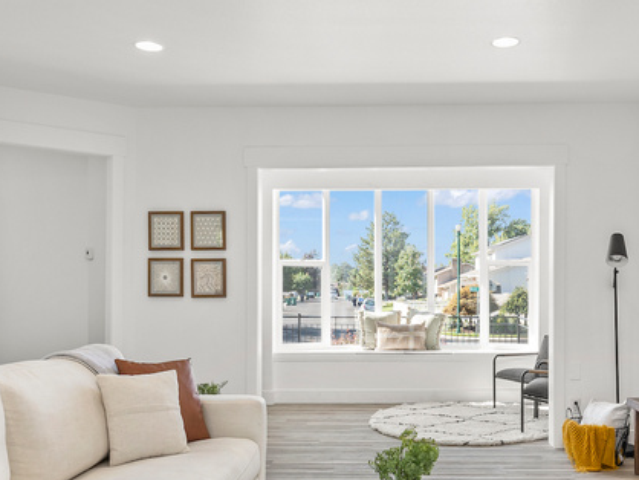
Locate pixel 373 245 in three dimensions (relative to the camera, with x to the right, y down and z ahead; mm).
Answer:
(632, 80, 8392)

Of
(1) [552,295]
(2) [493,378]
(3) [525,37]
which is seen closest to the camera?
(3) [525,37]

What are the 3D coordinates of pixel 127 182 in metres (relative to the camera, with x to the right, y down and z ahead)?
(-1.38, -0.40, 5.79)

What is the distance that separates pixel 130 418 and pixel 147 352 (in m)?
2.55

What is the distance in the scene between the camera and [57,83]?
17.1 ft

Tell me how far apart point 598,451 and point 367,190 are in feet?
14.3

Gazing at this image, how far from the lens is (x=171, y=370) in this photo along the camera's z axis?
11.9 ft

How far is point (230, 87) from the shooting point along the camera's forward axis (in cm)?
523

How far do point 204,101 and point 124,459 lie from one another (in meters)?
3.08

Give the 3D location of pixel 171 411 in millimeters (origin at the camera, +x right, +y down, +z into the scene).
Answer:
(-636, 768, 3380)

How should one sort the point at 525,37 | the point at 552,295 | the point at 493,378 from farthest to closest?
the point at 493,378
the point at 552,295
the point at 525,37

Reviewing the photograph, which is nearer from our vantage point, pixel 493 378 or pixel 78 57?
pixel 78 57

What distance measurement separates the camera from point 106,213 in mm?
5836

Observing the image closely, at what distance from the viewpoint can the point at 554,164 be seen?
5383 millimetres

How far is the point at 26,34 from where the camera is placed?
427cm

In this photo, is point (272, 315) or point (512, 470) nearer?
point (512, 470)

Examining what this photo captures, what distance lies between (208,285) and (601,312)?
2896 mm

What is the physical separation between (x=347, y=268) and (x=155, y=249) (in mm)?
3037

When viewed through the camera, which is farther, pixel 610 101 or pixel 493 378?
pixel 493 378

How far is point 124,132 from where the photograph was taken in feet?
19.0

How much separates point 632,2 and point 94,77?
129 inches

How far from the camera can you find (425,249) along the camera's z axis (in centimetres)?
833

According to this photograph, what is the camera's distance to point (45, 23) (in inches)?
161
